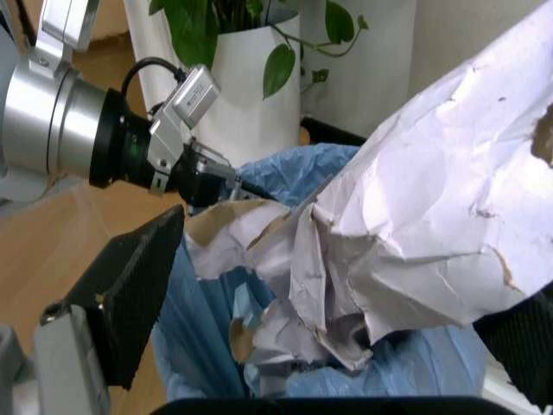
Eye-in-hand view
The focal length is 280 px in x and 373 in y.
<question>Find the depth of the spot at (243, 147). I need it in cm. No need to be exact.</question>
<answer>81 centimeters.</answer>
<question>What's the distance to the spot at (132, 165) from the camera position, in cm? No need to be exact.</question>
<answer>I'd say 26 centimeters.</answer>
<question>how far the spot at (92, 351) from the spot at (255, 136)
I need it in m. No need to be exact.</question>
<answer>About 0.76 meters apart.</answer>
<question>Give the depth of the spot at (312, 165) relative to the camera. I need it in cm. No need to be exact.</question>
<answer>The spot at (312, 165) sits about 33 centimeters away.</answer>
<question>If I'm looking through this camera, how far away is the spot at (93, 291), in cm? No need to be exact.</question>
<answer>The depth is 7 centimeters.</answer>
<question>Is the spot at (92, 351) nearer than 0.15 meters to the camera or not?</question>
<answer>Yep.</answer>
